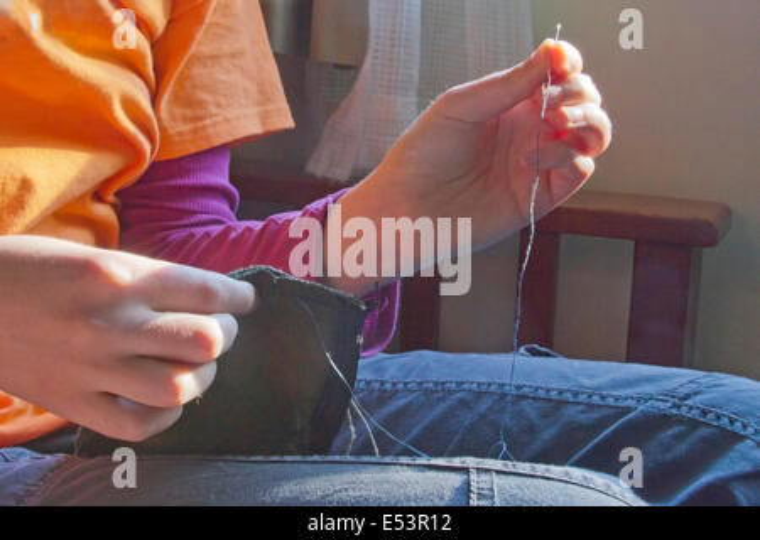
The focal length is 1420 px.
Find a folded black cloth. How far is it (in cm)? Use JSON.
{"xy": [269, 378], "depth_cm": 87.1}
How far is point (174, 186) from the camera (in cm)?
106.4
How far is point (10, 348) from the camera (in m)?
0.782
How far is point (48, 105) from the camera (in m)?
0.960
